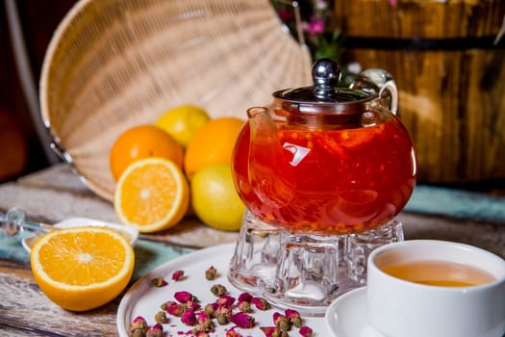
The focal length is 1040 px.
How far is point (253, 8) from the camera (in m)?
1.126
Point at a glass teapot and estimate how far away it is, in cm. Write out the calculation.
Position in the image: (326, 155)
Edge pixels: (236, 186), (403, 128)
Apparent size = √((403 - 236)² + (186 - 128)²) = 177 px
True size ≈ 12.4 cm
Depth = focal length × true size / apparent size = 1040 × 12.4 / 177 = 72.9 cm
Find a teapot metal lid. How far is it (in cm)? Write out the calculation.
Position in the image: (325, 90)
Edge pixels: (275, 91), (377, 95)
Apparent size = √((377 - 275)² + (95 - 91)²) = 102 px
True size ≈ 7.2 cm
Depth = focal length × true size / apparent size = 1040 × 7.2 / 102 = 73.4 cm
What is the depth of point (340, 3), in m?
0.990
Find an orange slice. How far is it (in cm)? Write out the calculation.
Position in the image: (82, 266)
Edge pixels: (32, 268), (134, 264)
Apparent size = √((134 - 32)² + (268 - 264)²) = 102 px
True size ≈ 7.5 cm
Depth = focal length × true size / apparent size = 1040 × 7.5 / 102 = 76.5 cm
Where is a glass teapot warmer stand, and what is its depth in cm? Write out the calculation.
Position in the image: (303, 263)
Edge pixels: (228, 271), (401, 240)
Apparent size = √((401 - 228)² + (271 - 240)²) = 176 px
True size ≈ 12.9 cm
Depth = focal length × true size / apparent size = 1040 × 12.9 / 176 = 76.2 cm
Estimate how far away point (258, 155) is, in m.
0.733
